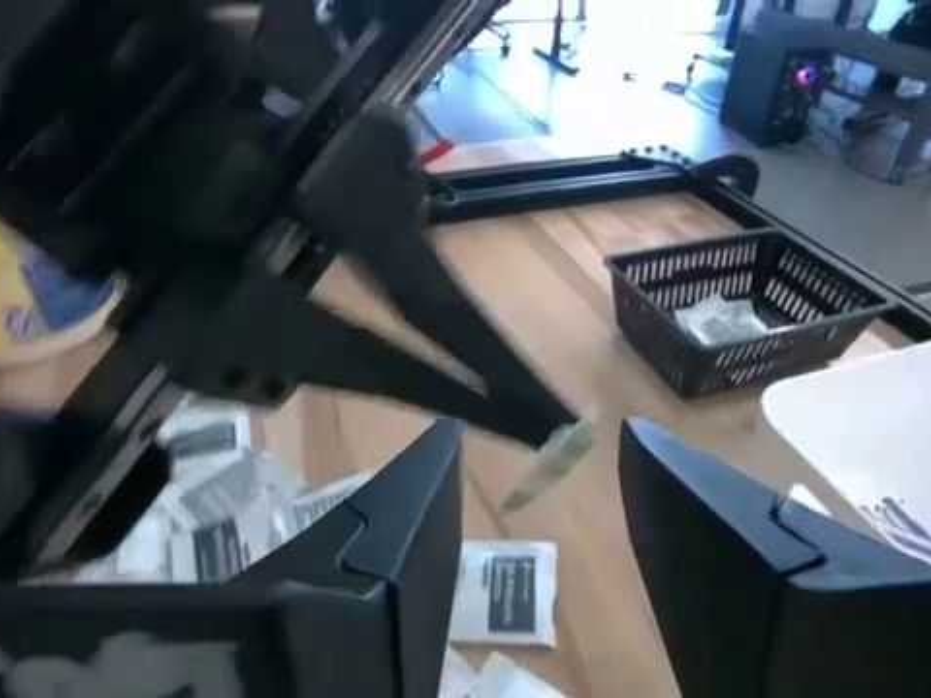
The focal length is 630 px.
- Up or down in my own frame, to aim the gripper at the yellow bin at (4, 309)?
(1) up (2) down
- (2) down
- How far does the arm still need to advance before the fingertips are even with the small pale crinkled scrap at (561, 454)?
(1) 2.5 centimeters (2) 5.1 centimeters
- (1) 2.5 centimeters
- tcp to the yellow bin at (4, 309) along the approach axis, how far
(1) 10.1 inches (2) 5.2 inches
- (1) 10.1 inches
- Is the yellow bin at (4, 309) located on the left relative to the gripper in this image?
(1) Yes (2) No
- (1) Yes
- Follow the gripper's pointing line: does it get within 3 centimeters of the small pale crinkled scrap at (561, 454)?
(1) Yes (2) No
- (1) Yes
